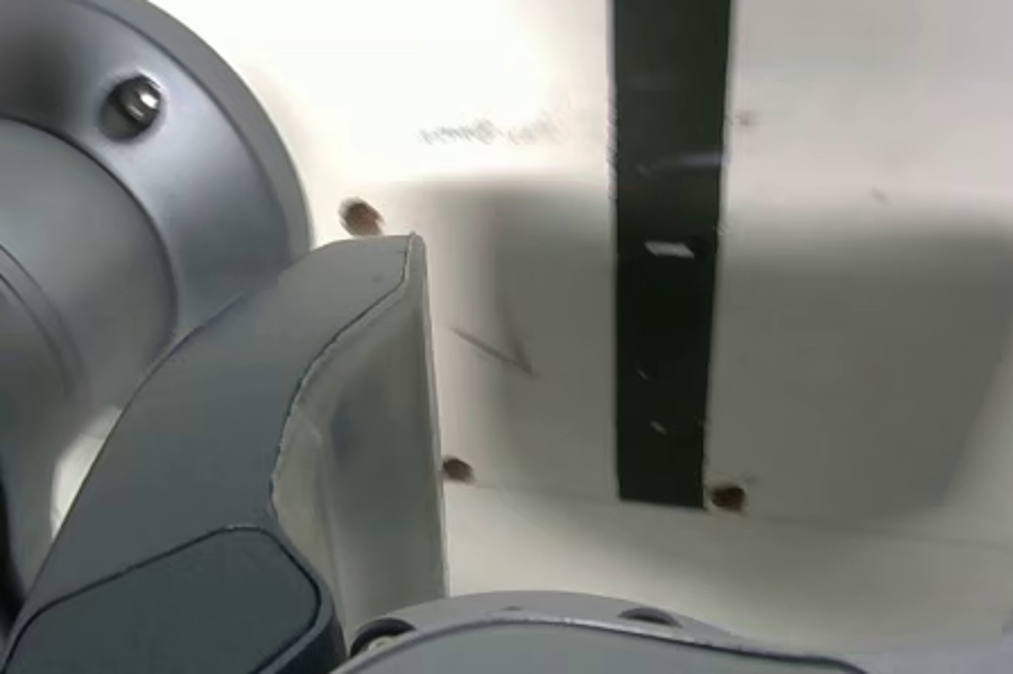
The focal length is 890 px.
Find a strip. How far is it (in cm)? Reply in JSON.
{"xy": [670, 123], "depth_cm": 15.6}
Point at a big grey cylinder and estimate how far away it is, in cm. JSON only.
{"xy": [39, 215], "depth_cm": 15.5}
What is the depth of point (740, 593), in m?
0.216
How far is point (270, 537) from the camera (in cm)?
7.4
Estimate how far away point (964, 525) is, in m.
0.186
